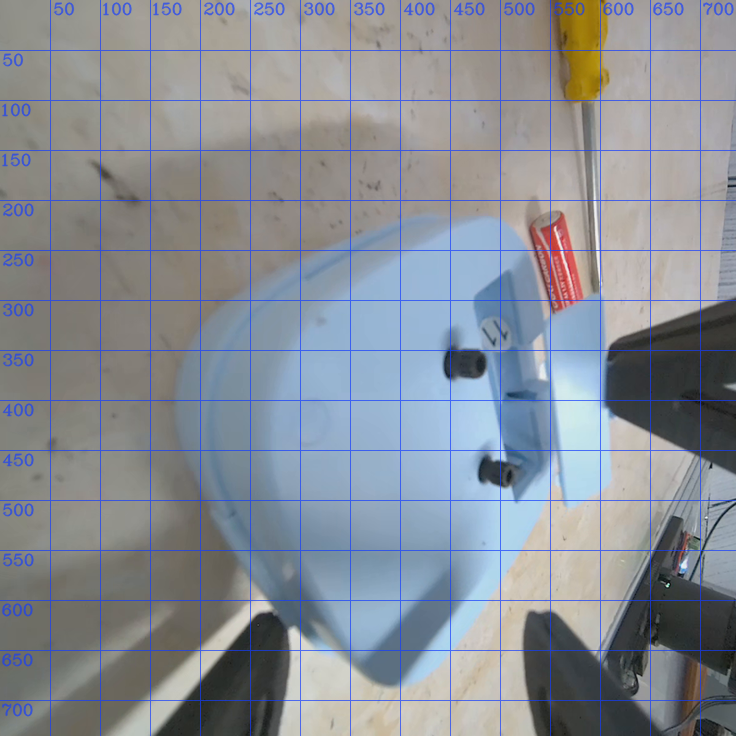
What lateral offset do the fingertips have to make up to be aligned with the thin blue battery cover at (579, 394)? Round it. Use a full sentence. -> The side offset from the fingertips to the thin blue battery cover at (579, 394) works out to 4 cm right.
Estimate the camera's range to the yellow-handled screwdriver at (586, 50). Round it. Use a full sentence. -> Relative to the camera, the yellow-handled screwdriver at (586, 50) sits at a depth of 16 cm.
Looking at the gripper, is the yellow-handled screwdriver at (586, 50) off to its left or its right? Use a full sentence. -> With the gripper as reference, the yellow-handled screwdriver at (586, 50) sits to the right.
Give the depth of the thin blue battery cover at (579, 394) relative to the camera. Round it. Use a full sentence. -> From the lens, the thin blue battery cover at (579, 394) is about 9 cm away.
